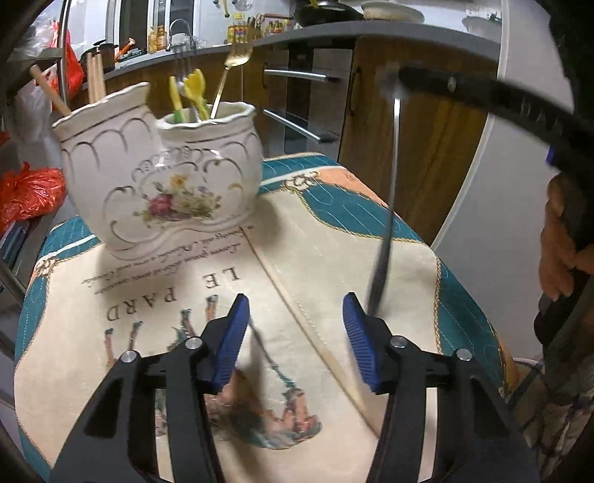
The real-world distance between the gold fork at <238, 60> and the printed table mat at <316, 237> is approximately 19.6 cm.
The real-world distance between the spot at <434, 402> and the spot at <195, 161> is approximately 22.4 cm.
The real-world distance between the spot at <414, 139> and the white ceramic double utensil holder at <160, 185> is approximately 49.5 cm.
